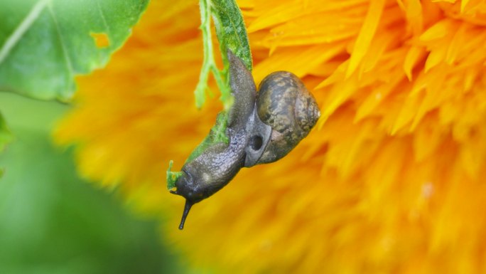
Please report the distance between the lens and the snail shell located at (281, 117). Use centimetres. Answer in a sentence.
I'd estimate 18.2 cm.
